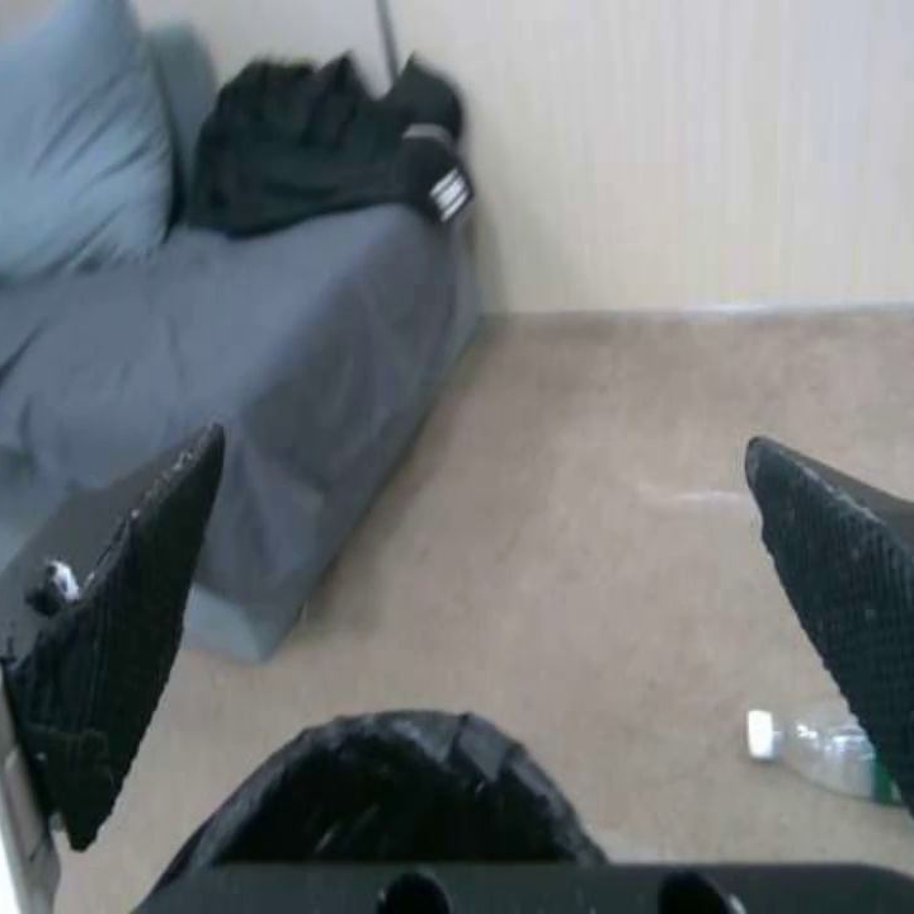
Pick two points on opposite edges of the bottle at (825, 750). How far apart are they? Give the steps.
Real span ≈ 5.9 cm
Edges: (815, 784), (837, 715)
Span in pixels = √((837 - 815)² + (784 - 715)²) = 72 px
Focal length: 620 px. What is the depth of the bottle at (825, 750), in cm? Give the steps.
Depth = focal length · real span / span in pixels = 620 · 5.9 / 72 = 50.8 cm
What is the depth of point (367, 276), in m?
0.869
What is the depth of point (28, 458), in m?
0.767
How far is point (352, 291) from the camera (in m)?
0.837
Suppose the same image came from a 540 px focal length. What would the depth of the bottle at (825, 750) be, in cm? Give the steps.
Depth = focal length · real span / span in pixels = 540 · 5.9 / 72 = 44.2 cm
